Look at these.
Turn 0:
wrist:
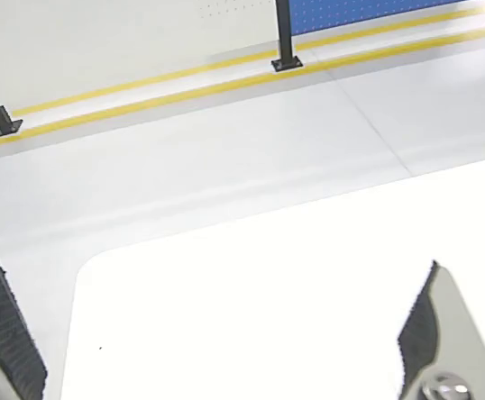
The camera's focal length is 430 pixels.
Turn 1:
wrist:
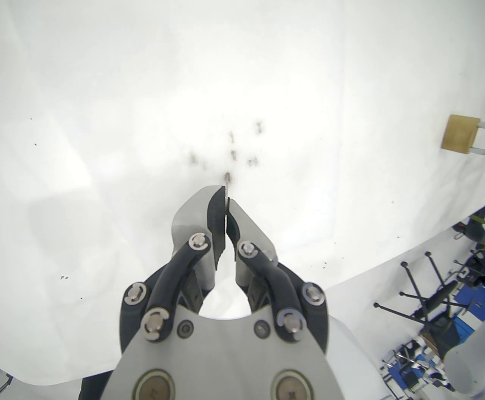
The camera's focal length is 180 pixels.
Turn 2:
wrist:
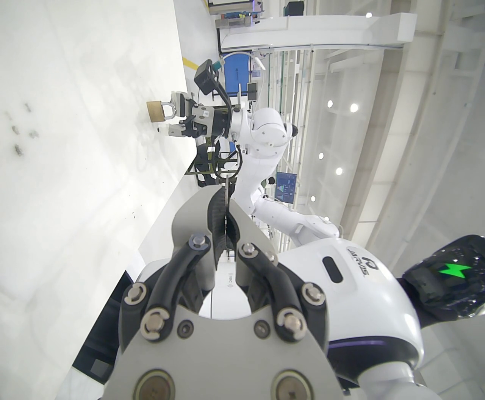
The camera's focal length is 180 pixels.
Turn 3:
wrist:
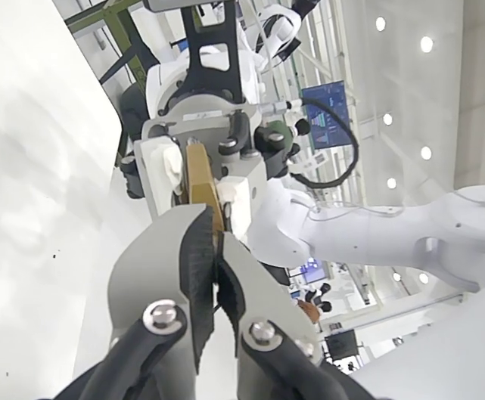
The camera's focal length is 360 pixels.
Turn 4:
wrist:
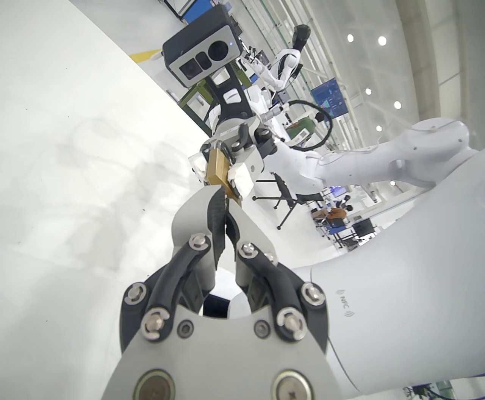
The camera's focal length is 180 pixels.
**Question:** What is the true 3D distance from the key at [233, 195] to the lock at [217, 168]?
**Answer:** 0.022m

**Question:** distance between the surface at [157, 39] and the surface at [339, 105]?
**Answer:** 4.295m

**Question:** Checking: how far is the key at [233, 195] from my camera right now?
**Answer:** 0.133m

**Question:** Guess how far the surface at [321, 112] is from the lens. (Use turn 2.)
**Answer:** 4.942m

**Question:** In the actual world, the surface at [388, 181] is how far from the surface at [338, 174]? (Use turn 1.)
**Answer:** 0.091m

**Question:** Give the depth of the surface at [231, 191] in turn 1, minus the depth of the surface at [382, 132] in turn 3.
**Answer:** -5.786m

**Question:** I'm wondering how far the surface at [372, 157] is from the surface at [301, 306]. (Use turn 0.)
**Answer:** 1.253m

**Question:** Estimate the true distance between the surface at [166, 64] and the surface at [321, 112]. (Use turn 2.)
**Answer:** 5.634m

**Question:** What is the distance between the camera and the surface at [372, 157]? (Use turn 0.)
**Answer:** 1.502m

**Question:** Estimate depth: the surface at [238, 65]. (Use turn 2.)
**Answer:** 4.607m

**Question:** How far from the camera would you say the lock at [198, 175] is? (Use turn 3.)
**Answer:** 0.135m

